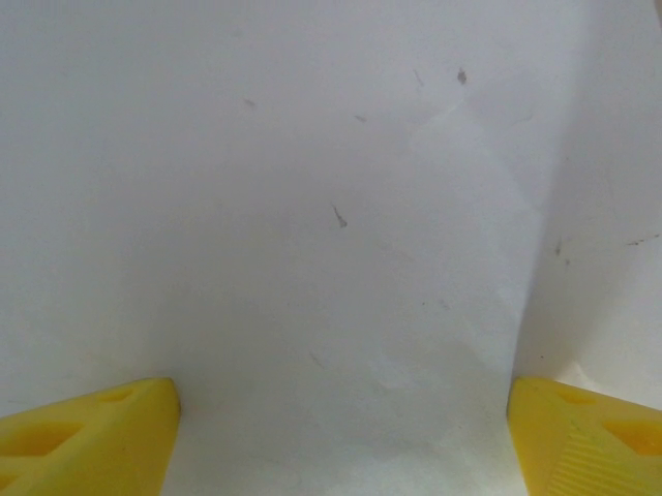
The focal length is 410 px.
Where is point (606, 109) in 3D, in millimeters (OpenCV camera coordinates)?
(57, -29, 84)

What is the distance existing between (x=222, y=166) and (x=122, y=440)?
5.6 centimetres

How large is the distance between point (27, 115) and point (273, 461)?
97 millimetres

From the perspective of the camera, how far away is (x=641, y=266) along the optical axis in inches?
3.51

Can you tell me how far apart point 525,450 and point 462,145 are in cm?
6.6

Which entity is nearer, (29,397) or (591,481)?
(591,481)

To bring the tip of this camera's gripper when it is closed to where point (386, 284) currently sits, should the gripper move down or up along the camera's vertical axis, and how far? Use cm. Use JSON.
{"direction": "up", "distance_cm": 2.7}

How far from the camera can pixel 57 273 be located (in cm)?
9.2

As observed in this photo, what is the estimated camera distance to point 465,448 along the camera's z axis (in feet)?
0.318

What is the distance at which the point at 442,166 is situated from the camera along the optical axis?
8.7 centimetres

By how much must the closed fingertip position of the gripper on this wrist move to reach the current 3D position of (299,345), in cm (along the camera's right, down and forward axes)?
(-1.0, -1.3, 0.1)

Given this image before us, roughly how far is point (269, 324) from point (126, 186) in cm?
4.4

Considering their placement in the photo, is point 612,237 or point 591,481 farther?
point 612,237

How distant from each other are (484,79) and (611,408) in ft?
0.223

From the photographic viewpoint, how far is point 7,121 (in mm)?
87

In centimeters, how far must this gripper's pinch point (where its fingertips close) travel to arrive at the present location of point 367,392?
0.7

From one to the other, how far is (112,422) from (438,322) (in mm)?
67

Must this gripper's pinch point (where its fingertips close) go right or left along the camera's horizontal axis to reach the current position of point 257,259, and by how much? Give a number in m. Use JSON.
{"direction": "left", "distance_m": 0.019}

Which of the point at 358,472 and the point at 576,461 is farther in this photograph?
the point at 358,472

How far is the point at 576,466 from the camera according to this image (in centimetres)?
6.7

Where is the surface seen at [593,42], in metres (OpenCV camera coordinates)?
(0.053, -0.042, 0.082)

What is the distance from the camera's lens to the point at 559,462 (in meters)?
0.072

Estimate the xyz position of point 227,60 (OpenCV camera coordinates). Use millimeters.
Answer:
(-23, -39, 84)

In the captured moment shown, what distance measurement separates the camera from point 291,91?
0.279ft

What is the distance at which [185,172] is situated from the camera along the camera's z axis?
88mm
